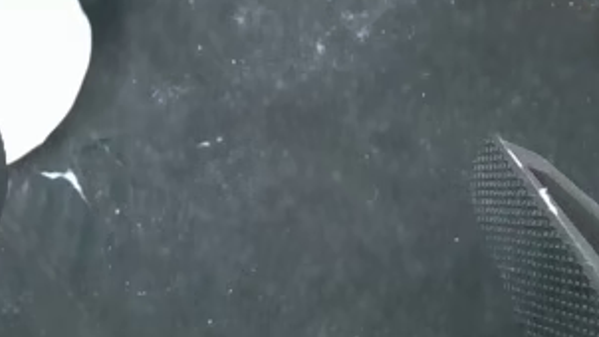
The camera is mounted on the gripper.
Input: How far away does the spot at pixel (x=369, y=143) sit from the point where this was shot (inches)?
Output: Maybe 9.7 inches.
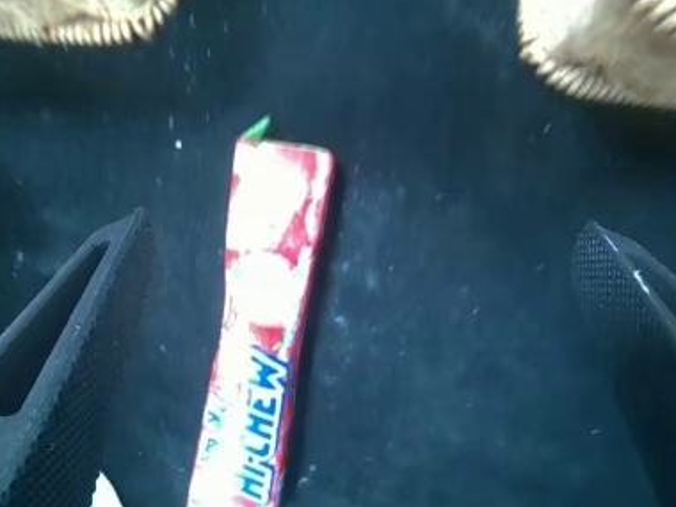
Input: How far away does the Hi-Chew stick at (x=262, y=335) sit from the point where this was shot (inches)?
Output: Maybe 6.8 inches.
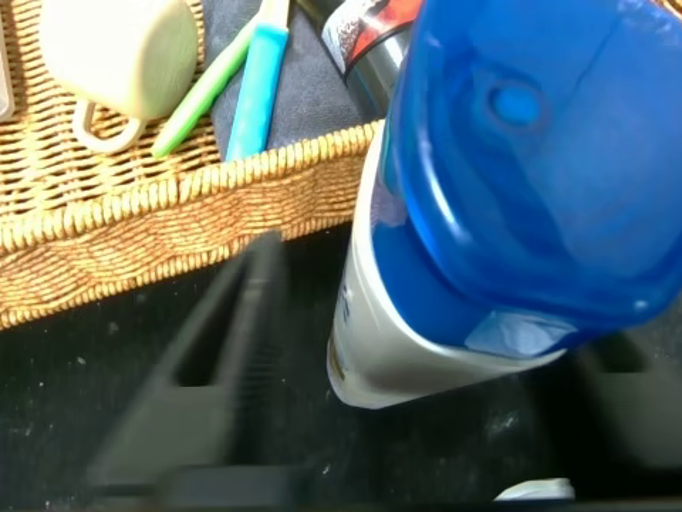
Input: How far away does the spot at pixel (x=665, y=330) sit from the point where this was shot (inches)?
Output: Maybe 8.2 inches.
